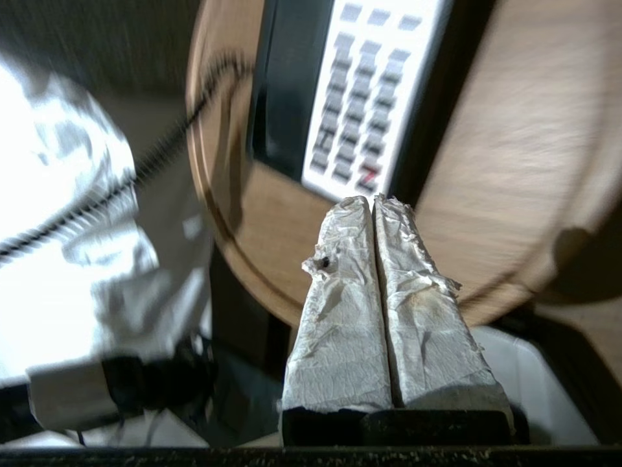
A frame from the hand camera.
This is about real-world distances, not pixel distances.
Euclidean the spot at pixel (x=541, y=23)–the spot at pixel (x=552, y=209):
0.11 metres
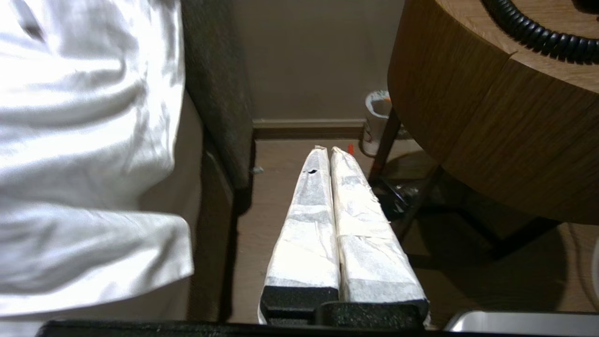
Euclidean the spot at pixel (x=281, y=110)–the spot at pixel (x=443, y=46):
0.68 metres
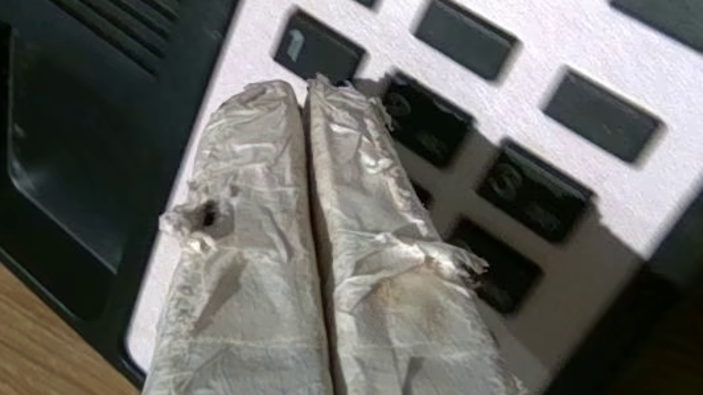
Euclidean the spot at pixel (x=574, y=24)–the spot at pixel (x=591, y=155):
0.02 metres
